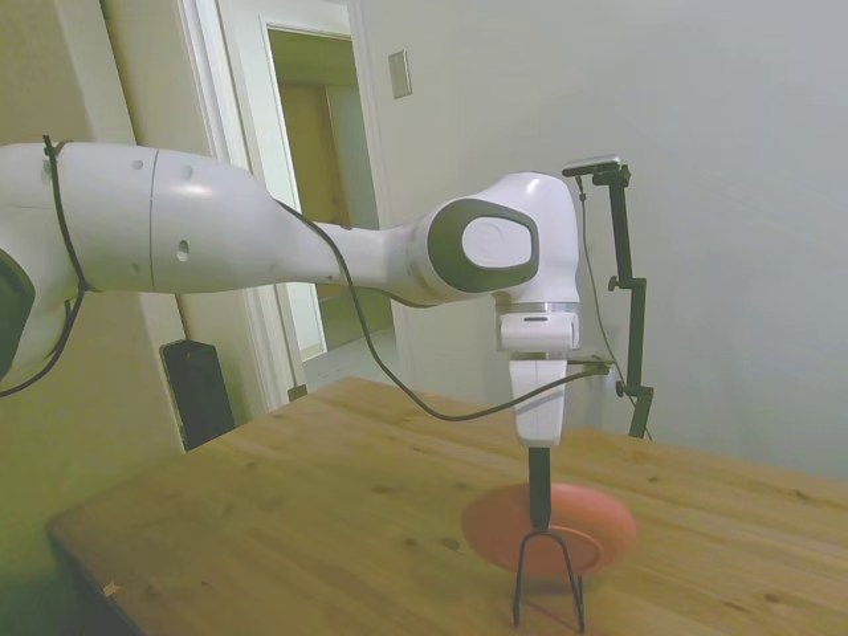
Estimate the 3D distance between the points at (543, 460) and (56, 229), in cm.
43.8
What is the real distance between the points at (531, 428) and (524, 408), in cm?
1.8
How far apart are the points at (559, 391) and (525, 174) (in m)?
0.21
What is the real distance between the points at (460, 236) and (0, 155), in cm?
33.1
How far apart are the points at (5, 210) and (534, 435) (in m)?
0.41
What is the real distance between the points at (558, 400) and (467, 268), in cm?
13.6
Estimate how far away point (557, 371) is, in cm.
44.1
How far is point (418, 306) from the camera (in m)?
0.59
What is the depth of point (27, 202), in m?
0.34
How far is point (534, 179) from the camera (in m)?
0.50
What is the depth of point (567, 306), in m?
0.50
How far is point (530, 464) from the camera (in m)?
0.51
